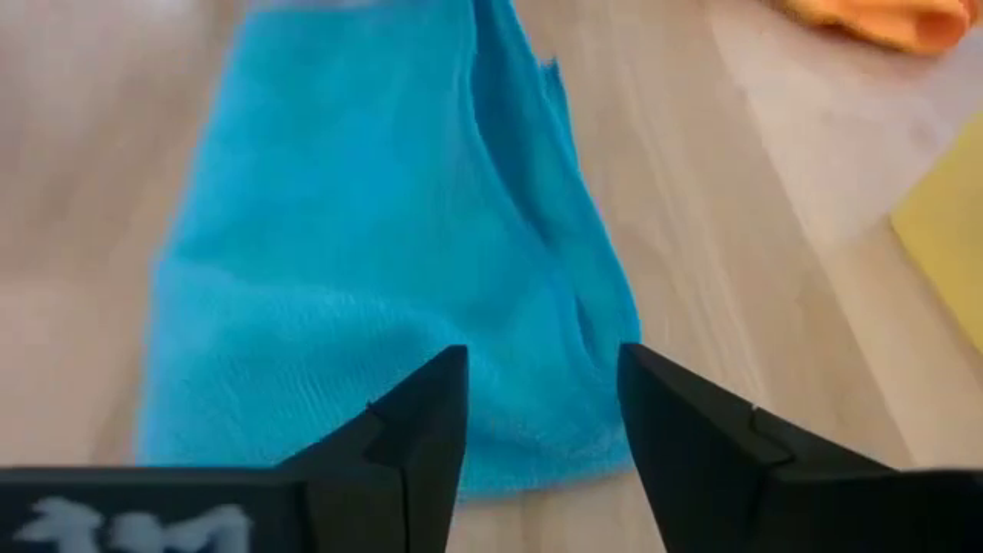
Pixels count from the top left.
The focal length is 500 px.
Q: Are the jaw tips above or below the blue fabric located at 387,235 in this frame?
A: below
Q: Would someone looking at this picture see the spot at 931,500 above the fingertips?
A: no
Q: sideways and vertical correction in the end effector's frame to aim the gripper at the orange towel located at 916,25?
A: right: 28.8 cm / up: 10.1 cm
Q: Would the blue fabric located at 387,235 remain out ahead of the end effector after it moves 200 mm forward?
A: no
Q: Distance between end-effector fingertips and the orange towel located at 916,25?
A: 42.5 cm
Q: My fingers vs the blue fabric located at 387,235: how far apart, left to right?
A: left: 5.1 cm
